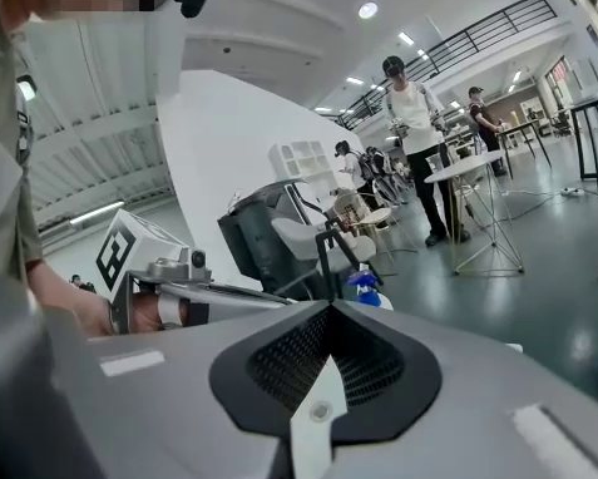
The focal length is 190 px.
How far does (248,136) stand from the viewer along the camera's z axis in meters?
2.681

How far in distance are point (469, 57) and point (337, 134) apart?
13.257 feet

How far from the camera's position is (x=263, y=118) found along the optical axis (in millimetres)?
2845

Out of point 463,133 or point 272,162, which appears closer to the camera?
point 272,162

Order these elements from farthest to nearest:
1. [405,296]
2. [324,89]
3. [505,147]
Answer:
[324,89], [505,147], [405,296]

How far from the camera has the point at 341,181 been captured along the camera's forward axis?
3.482m

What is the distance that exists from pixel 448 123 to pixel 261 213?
5.819 meters

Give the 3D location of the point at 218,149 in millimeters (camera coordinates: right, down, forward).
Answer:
(-1157, -1200, 2428)

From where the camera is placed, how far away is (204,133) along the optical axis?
7.621ft

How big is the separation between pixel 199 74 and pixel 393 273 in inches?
151.83

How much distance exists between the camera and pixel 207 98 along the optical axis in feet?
7.712

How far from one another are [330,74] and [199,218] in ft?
21.011

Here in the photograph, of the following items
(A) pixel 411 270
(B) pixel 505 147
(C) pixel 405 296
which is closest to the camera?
(C) pixel 405 296

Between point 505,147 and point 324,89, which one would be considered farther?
point 324,89

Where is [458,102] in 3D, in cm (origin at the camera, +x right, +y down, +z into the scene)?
(466.4, -403.4, 350.1)

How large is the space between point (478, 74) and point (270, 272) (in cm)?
606.3

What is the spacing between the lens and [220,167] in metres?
2.419

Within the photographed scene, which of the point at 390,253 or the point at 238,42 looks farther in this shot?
the point at 238,42

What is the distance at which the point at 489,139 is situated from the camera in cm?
183.3

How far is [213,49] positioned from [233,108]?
10.008ft

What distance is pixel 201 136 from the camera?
2295 mm

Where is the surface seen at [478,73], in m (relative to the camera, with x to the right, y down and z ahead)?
(4.123, -3.857, 2.166)

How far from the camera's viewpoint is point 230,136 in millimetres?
2523
